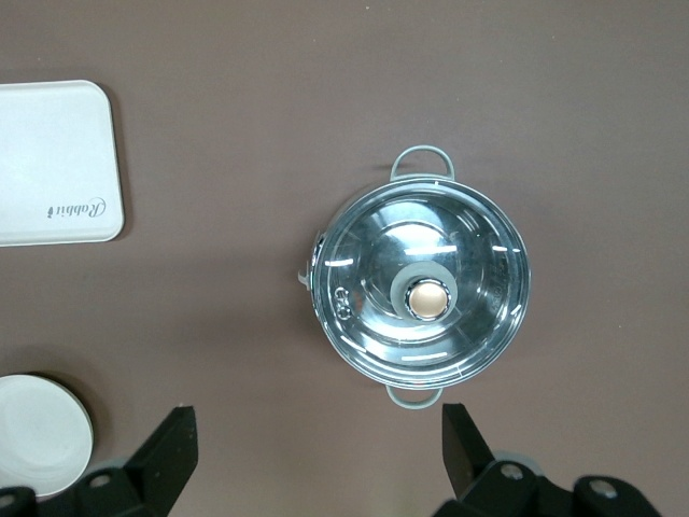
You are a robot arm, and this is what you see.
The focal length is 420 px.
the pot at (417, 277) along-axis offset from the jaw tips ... 25.8 centimeters
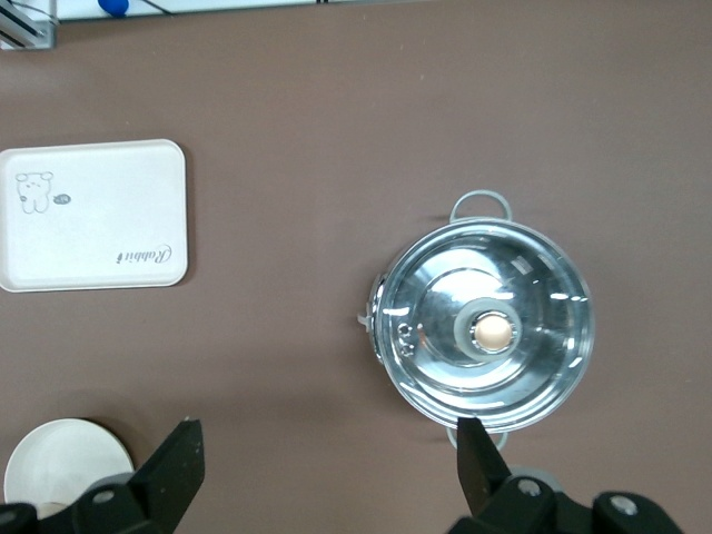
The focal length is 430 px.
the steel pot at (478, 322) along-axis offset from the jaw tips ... 26.9 centimeters
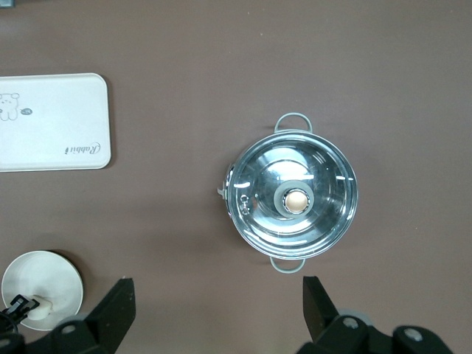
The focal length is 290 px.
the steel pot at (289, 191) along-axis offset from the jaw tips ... 31.8 centimeters
